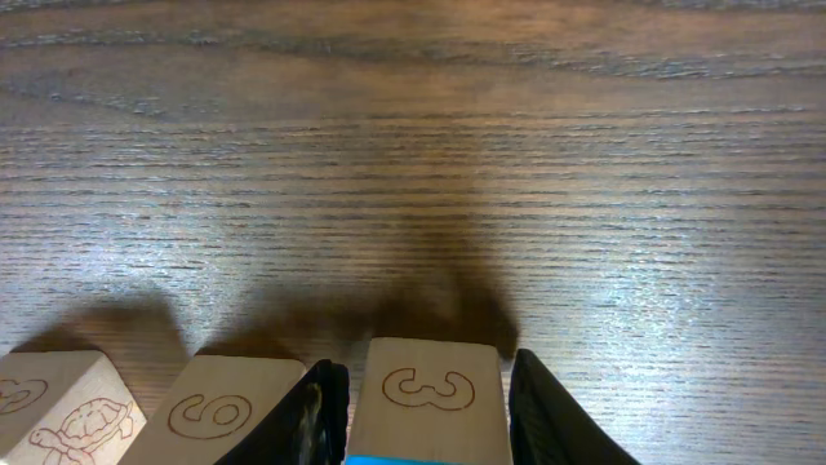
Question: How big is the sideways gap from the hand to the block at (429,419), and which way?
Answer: right 0.004m

